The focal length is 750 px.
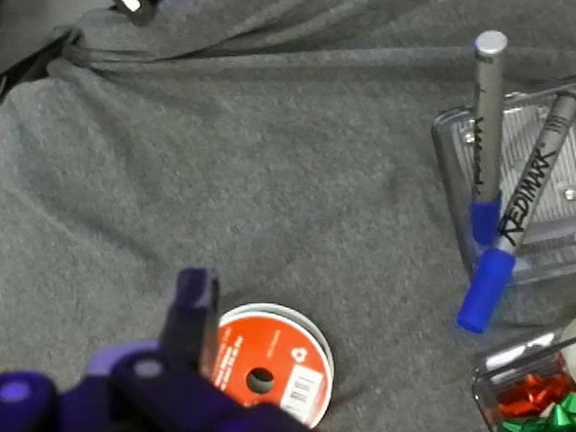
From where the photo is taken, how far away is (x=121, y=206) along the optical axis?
543 millimetres

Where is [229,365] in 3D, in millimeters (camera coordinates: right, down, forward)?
(-41, 105, 527)

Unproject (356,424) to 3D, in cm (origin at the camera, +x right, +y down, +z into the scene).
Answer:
(5.1, 15.4, 55.2)

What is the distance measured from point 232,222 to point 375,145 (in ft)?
0.377

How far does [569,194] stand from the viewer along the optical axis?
1.549 feet

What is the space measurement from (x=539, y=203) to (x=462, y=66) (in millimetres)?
102

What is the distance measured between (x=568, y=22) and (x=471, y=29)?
0.061 meters

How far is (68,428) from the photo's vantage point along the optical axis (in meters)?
0.108

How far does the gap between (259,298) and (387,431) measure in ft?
0.447

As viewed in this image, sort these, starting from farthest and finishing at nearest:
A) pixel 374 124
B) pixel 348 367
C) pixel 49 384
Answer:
pixel 348 367 → pixel 374 124 → pixel 49 384

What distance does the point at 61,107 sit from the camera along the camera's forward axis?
53.6 cm

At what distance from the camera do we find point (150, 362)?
0.115 metres

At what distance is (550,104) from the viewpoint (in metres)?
0.452

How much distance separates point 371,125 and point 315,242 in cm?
9.1

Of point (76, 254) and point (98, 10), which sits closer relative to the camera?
point (98, 10)

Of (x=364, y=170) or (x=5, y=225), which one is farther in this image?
(x=5, y=225)

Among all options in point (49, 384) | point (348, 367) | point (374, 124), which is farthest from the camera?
point (348, 367)

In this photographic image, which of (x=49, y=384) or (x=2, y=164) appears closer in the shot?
(x=49, y=384)

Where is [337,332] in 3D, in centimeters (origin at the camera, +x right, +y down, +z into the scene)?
(3.6, 8.4, 54.2)

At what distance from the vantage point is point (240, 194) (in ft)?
1.745

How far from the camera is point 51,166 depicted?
545mm

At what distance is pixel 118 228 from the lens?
54.7cm
